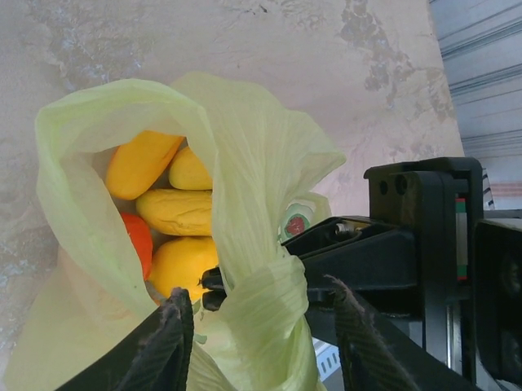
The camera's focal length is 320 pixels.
Question: Pick the nearer of the spot at pixel column 28, row 200 and the spot at pixel column 135, row 209.
(A) the spot at pixel column 135, row 209
(B) the spot at pixel column 28, row 200
Answer: B

Question: Which is closer to the camera if you compare the spot at pixel column 35, row 97 and the spot at pixel column 445, row 101?
(A) the spot at pixel column 445, row 101
(B) the spot at pixel column 35, row 97
Answer: B

Question: From this vantage point, how far off is the spot at pixel column 228, row 20?
(A) 0.230 metres
(B) 0.138 metres
(C) 0.083 metres
(D) 0.383 metres
Answer: D

Question: Looking at this photo, what's the depth of the spot at pixel column 144, row 252?
(A) 0.153 metres
(B) 0.312 metres
Answer: B

